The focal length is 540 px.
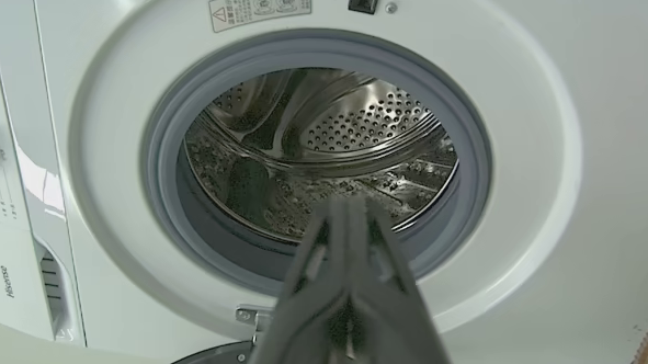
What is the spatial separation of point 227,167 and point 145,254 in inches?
12.72

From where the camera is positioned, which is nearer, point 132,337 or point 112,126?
point 112,126

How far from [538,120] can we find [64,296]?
0.55 meters

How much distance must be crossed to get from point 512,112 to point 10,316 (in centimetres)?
61.6

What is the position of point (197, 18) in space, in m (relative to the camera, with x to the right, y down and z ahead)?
(-0.099, -0.129, 0.427)

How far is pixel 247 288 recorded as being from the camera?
64.1 cm

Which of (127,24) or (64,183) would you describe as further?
(64,183)

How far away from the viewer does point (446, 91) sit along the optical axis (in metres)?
0.46

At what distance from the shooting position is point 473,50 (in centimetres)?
44.1

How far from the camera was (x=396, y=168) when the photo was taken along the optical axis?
2.811 ft

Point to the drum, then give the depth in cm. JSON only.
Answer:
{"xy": [325, 145], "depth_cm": 95.7}

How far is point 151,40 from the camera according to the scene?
0.44 meters

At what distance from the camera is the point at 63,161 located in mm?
500

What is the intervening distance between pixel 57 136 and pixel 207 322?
29.4 centimetres

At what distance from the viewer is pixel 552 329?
2.131 ft

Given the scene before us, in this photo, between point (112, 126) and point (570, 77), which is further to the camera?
point (112, 126)

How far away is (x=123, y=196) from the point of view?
0.55 meters

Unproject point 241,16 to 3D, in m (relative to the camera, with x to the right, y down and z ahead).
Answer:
(-0.065, -0.130, 0.427)
